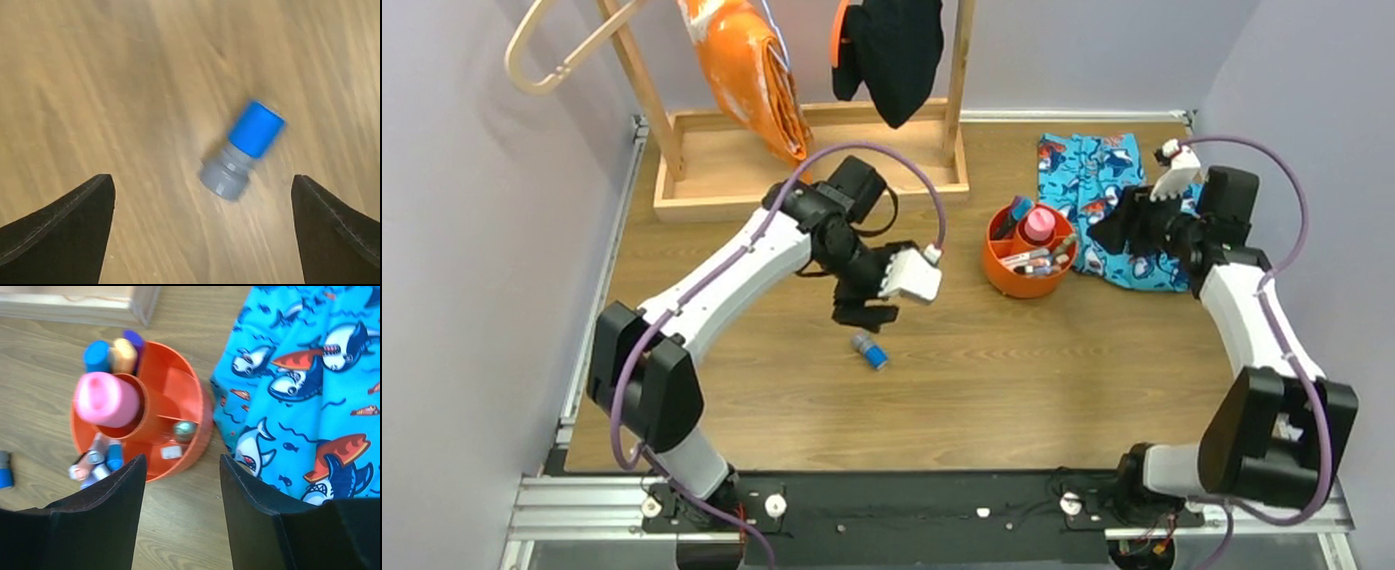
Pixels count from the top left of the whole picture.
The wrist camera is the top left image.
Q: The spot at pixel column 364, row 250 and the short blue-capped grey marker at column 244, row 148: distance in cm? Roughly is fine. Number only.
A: 19
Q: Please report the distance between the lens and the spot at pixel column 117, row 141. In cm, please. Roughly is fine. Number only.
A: 30
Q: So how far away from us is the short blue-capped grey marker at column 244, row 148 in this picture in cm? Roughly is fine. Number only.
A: 27
